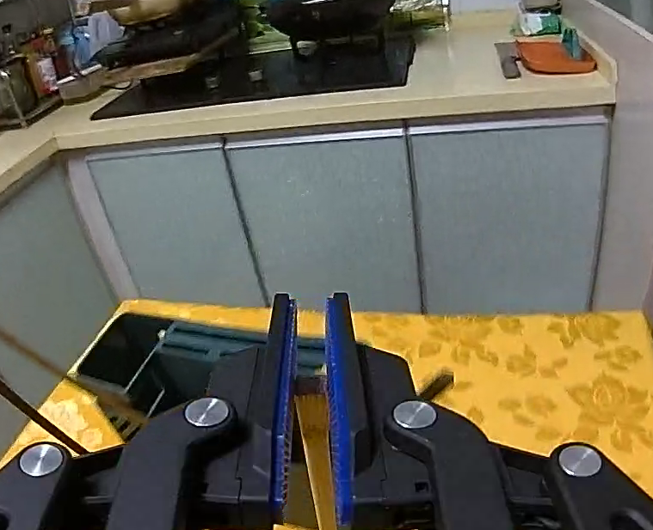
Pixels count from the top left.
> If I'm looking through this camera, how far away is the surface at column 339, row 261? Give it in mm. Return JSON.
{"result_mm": 1147}
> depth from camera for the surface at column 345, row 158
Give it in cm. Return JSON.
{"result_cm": 99.4}
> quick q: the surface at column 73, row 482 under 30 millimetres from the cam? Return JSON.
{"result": false}
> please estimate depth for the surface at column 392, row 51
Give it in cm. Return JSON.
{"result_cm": 115.0}
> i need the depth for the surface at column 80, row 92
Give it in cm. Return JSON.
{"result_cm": 131.2}
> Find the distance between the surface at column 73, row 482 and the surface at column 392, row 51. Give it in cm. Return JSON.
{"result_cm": 121.9}
